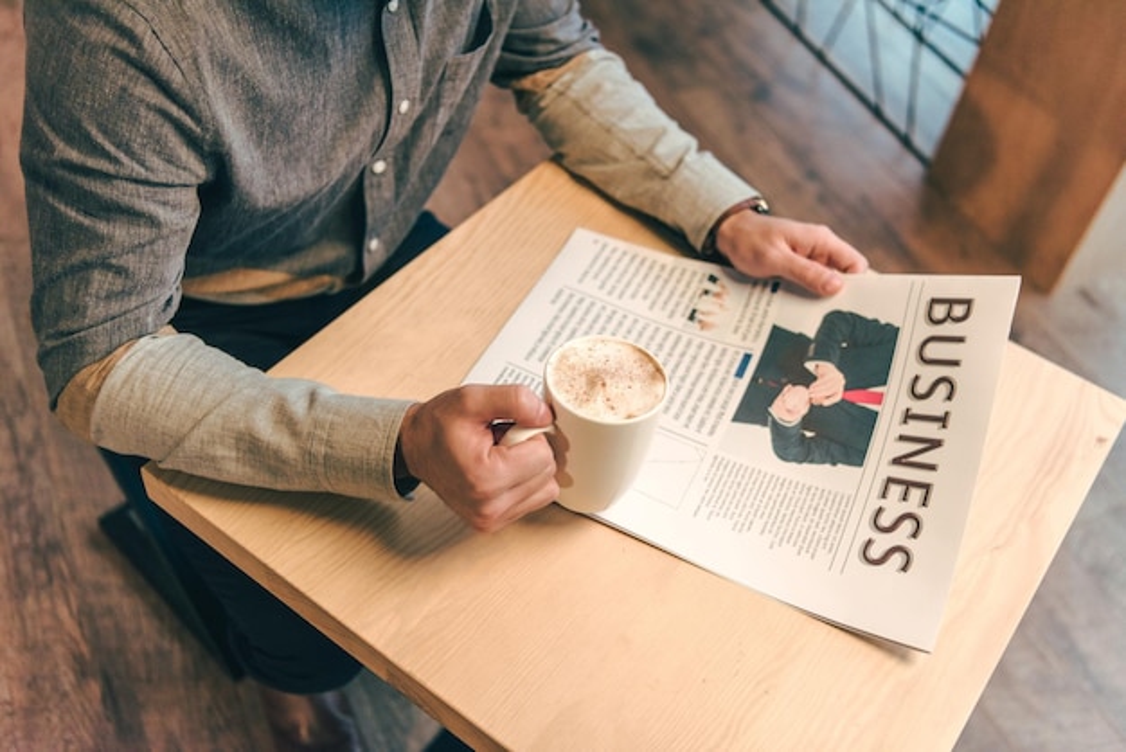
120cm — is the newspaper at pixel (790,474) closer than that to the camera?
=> yep
